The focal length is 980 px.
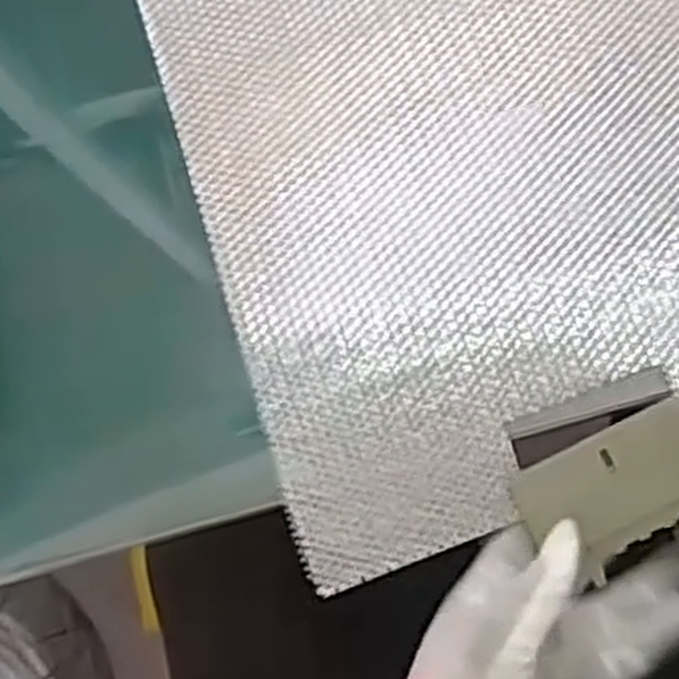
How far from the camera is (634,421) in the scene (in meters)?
0.42

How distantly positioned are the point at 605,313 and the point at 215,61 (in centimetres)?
22.7

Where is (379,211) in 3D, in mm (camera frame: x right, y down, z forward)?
(20, -61, 462)

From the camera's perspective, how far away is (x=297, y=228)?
1.518 feet

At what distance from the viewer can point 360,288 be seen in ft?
1.49

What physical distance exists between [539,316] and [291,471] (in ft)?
0.42

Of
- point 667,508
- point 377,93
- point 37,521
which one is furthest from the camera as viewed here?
point 37,521

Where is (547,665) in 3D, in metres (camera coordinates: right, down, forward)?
(0.090, 0.139, 0.427)

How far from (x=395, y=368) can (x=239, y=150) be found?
0.13 m

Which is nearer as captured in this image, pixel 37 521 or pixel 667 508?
pixel 667 508

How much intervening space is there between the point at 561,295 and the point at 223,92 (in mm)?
193

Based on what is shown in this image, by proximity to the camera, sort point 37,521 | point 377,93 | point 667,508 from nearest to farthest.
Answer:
1. point 667,508
2. point 377,93
3. point 37,521

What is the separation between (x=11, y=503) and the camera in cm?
99.1

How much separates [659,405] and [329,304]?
0.511 ft

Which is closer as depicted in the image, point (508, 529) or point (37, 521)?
point (508, 529)

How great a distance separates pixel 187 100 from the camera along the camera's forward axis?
0.48m

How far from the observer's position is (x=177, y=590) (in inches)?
26.17

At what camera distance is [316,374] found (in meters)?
0.45

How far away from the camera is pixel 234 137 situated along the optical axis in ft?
1.57

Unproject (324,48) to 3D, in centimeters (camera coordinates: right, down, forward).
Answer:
(-0.7, -14.6, 48.6)

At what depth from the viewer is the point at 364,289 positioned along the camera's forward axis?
0.45 m

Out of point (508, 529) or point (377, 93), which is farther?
point (377, 93)

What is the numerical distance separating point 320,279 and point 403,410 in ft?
0.23
